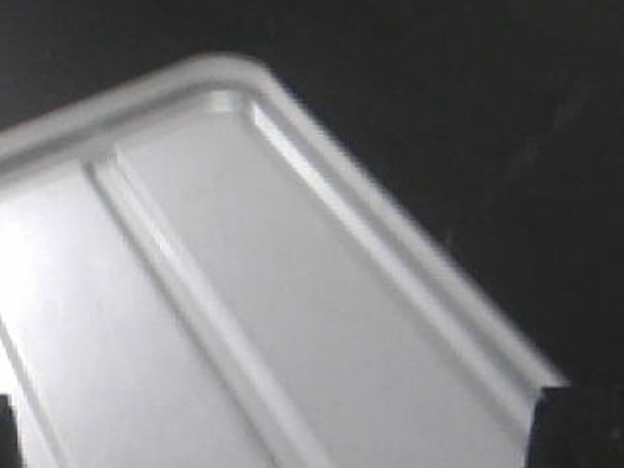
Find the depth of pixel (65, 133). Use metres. 0.264 metres
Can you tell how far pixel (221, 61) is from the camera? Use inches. 11.4 inches
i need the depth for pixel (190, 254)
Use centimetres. 23.8 centimetres
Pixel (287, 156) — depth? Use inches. 10.2 inches
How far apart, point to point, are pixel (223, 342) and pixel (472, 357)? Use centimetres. 5.5 centimetres
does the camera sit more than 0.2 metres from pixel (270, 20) yep
